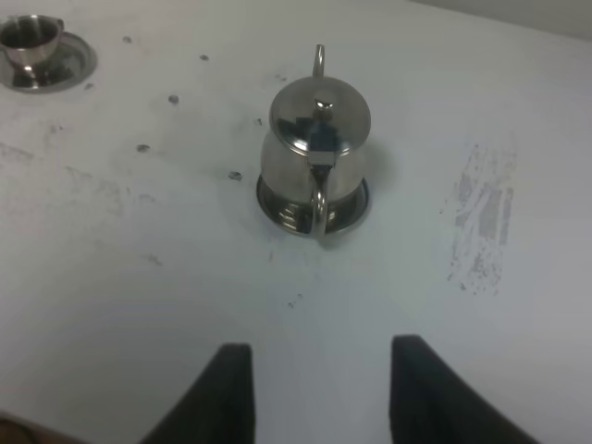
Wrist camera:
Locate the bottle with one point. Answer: I can't spot any bottle.
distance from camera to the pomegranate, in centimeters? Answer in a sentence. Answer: This photo doesn't show any pomegranate.
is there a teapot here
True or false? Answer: True
